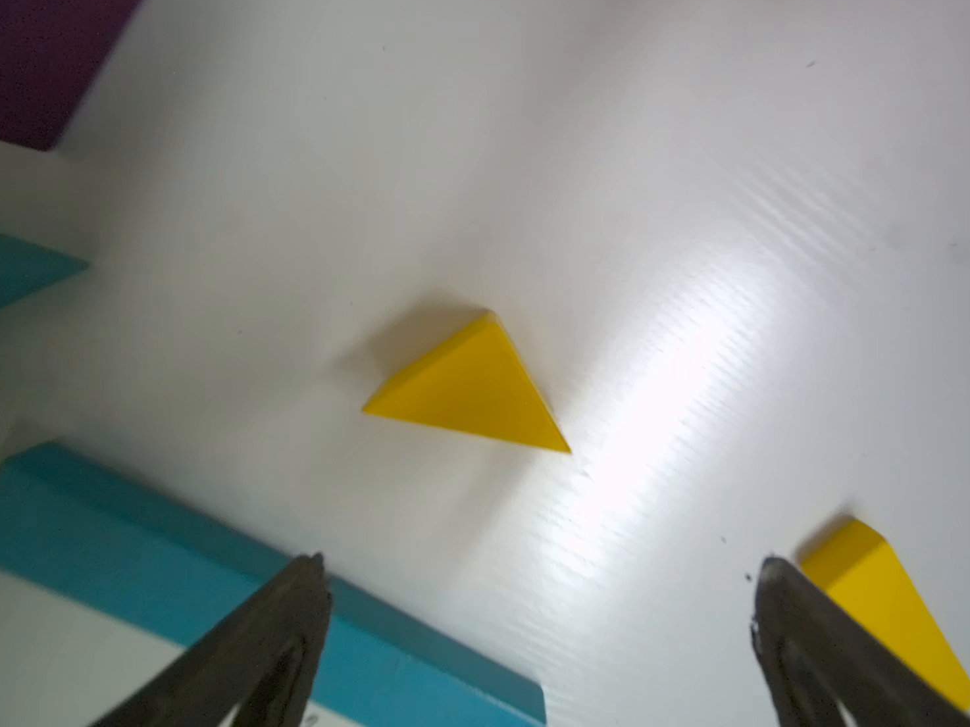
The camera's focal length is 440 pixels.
Q: Is the tool tip closer to the bar at (184, 587) or the wedge at (478, 392)?
a) the wedge
b) the bar
A: a
